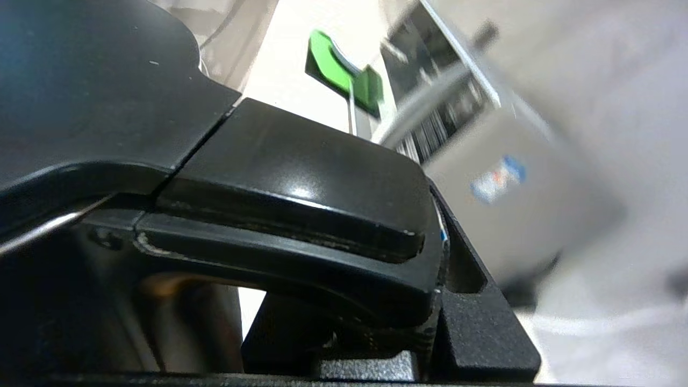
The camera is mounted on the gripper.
[INFO] the spot at pixel <632, 140> → the spot at pixel <625, 24> length (centimeters): 29.9
[INFO] depth order the spot at pixel <625, 24> vs the spot at pixel <615, 222> - farther: spot at pixel <625, 24>
[INFO] distance from camera to the spot at pixel <432, 81> (centimeters): 53.4
[INFO] the spot at pixel <632, 140> depth value (centimeters): 64.9
[INFO] sensor-to-spot at pixel <362, 124> distance (centimeters): 77.6
[INFO] camera-to-spot at pixel <623, 75> distance (centimeters): 71.0
[INFO] the spot at pixel <580, 140> distance from the spot at pixel <615, 222> (centimeters): 20.4
